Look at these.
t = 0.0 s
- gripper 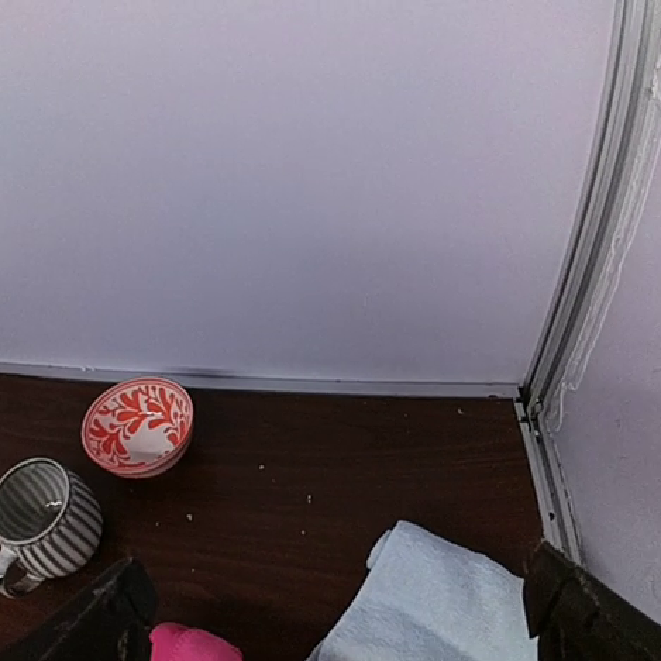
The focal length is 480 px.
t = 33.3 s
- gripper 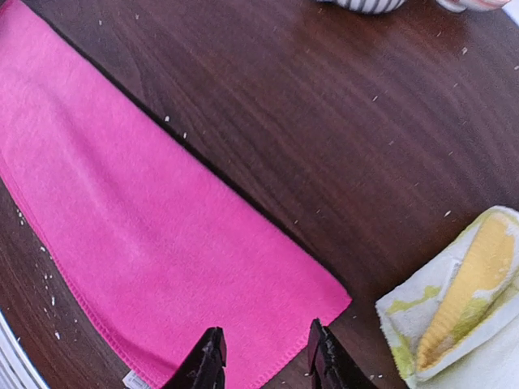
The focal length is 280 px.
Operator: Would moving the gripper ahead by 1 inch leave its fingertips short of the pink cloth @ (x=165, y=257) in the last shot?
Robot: yep
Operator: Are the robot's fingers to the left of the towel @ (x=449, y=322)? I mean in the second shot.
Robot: yep
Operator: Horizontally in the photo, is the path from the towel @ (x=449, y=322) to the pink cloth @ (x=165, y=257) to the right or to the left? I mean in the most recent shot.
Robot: left
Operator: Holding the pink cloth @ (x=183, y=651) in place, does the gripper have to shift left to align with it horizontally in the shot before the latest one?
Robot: yep
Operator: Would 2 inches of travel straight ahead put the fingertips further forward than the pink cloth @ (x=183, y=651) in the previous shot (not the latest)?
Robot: nope
